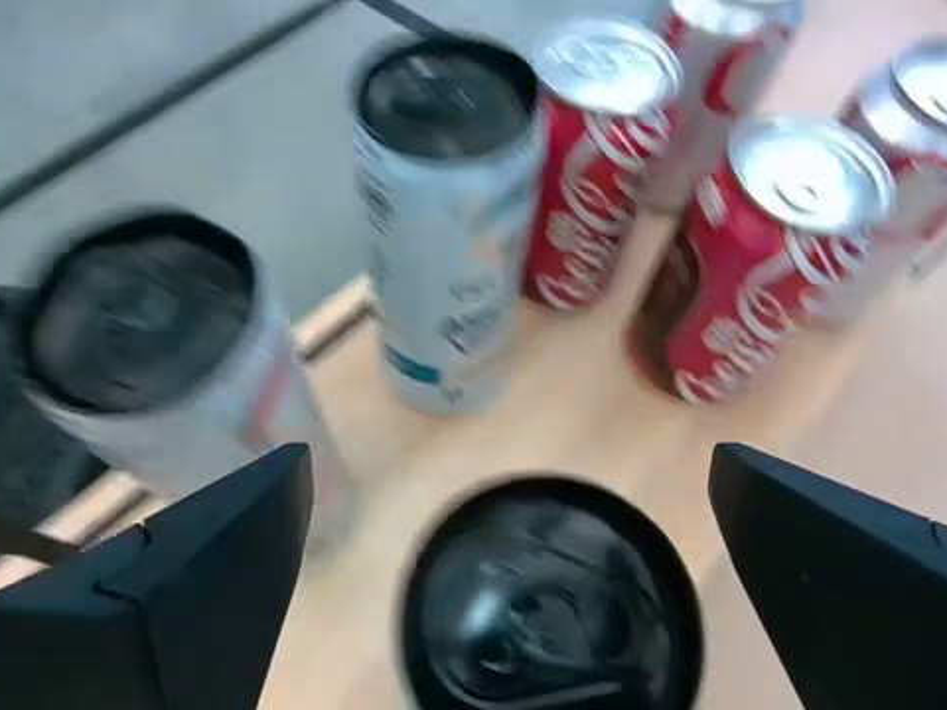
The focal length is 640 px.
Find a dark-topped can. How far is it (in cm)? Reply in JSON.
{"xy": [160, 365], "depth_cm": 14.1}
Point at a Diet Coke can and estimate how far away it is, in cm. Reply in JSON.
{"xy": [942, 109], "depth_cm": 23.9}
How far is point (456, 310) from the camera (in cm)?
22.8
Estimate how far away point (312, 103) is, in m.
1.670
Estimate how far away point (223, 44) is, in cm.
179.6
